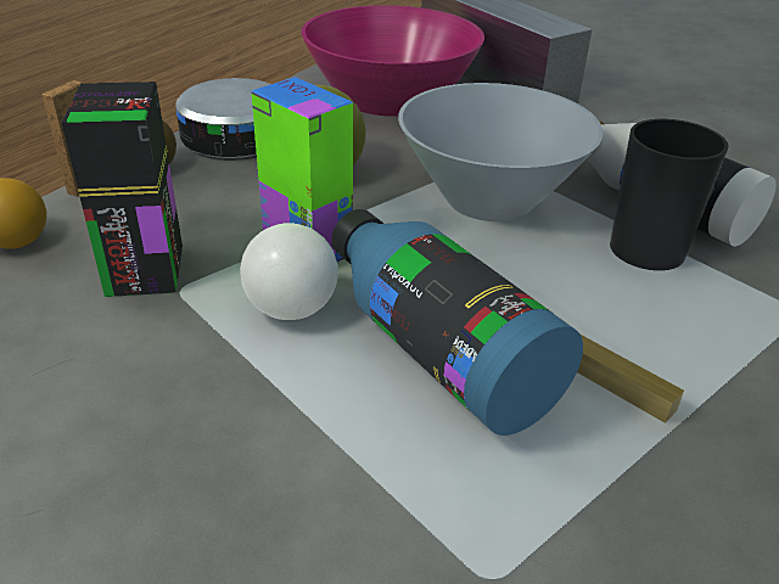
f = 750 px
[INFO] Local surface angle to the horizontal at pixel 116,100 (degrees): 0
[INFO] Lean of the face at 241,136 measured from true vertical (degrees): 0
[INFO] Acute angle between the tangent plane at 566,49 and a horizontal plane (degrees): 90
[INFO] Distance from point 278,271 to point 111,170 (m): 0.099
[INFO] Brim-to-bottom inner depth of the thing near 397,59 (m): 0.050
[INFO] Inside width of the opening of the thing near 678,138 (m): 0.051
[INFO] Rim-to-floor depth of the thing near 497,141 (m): 0.057
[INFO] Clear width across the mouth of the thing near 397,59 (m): 0.150
